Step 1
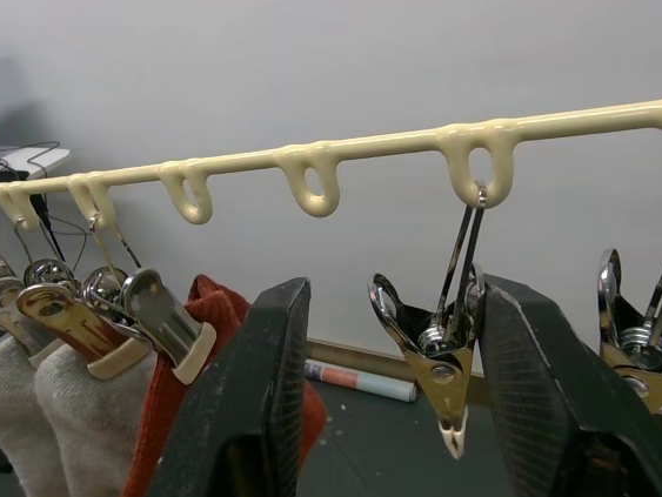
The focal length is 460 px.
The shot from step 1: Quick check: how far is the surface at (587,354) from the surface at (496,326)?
0.9 in
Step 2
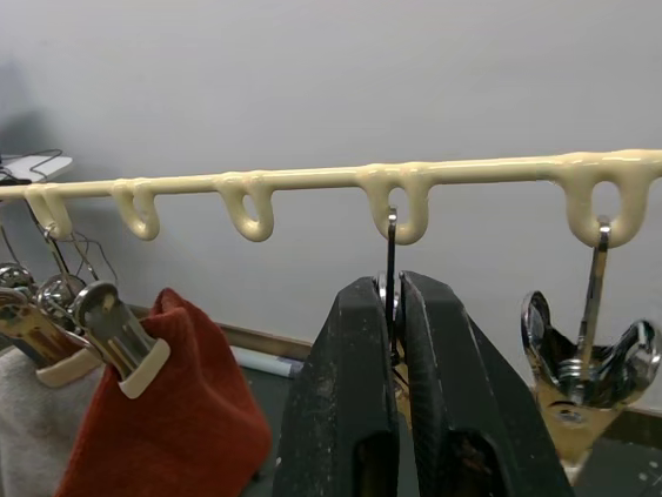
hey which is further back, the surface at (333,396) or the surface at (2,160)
the surface at (2,160)
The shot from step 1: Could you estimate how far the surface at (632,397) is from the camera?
2.5 in
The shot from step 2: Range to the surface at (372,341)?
2.9 in
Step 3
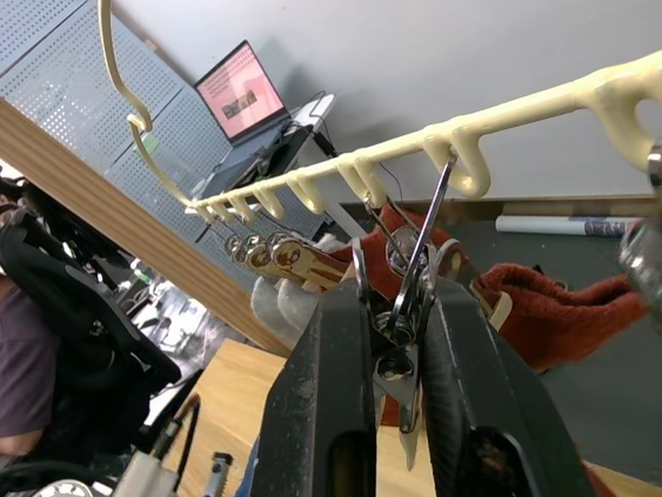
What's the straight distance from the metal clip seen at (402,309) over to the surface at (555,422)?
1.3 in
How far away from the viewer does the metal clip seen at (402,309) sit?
3.5 in
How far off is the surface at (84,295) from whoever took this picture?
43.6 in
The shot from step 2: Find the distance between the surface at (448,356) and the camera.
2.8 in
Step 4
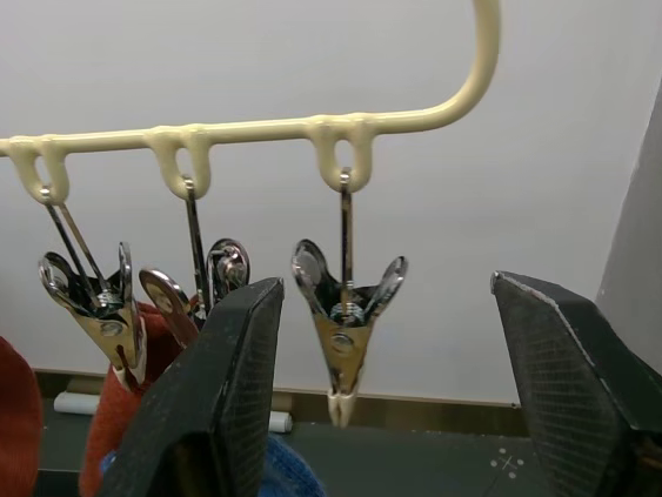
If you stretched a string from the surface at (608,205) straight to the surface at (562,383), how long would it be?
31.7 in
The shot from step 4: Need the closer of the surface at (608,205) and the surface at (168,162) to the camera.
the surface at (168,162)
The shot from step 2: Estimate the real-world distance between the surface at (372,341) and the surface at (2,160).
45.2 in
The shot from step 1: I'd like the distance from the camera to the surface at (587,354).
2.7 in
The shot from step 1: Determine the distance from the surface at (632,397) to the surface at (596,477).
0.5 in
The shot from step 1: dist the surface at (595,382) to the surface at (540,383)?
0.3 in
